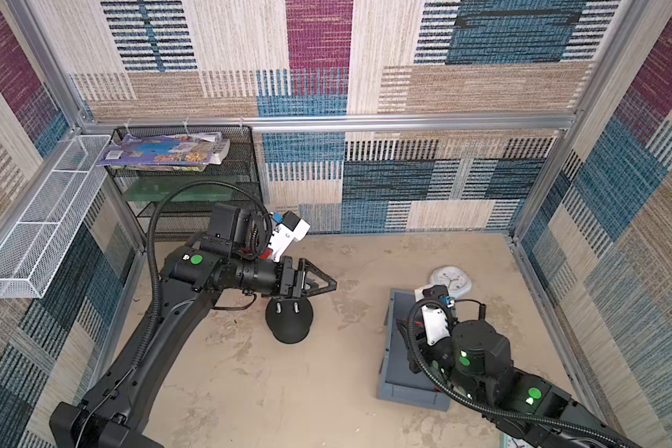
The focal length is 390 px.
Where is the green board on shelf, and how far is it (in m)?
(156, 188), 1.000 m
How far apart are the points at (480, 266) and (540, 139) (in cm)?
36.6
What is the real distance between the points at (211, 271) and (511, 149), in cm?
91.1
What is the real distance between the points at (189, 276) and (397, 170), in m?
0.76
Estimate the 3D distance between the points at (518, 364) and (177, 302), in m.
0.83
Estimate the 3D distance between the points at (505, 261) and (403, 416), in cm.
58.7
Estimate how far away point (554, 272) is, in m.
1.10
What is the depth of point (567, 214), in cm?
103.3
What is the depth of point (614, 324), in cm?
88.8
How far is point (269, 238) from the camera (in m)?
0.65
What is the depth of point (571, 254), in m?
1.03
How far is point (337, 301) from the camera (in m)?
1.08
